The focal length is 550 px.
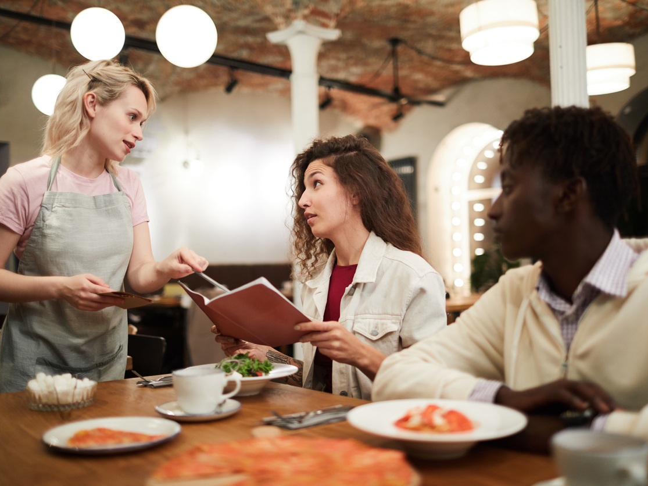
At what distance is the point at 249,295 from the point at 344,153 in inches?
38.7

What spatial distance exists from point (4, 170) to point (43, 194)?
21.2ft

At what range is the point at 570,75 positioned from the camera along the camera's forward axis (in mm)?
3438

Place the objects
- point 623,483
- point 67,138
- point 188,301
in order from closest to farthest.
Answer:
point 623,483, point 67,138, point 188,301

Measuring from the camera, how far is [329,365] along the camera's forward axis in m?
1.95

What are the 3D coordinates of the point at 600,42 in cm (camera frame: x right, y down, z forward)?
(373, -272, 747)

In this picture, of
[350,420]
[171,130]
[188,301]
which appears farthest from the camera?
[171,130]

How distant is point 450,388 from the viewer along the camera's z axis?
3.66ft

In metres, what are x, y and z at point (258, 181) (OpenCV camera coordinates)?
(-1.17, -1.09, 9.83)

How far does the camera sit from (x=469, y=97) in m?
9.44

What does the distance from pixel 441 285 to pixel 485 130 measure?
332 inches

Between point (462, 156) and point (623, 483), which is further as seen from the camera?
point (462, 156)

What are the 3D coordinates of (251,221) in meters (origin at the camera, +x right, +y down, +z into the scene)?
(-1.28, -0.38, 9.76)

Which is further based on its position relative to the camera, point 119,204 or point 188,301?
point 188,301

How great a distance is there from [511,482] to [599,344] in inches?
15.2

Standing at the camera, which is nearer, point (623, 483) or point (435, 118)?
point (623, 483)

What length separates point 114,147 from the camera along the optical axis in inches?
76.1

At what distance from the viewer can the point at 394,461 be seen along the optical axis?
0.78 m

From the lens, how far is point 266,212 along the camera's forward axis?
9943 millimetres

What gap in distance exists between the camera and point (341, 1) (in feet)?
18.8

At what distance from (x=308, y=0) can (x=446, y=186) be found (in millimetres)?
5632

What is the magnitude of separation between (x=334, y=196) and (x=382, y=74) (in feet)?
23.7

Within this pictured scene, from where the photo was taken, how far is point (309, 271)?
91.2 inches
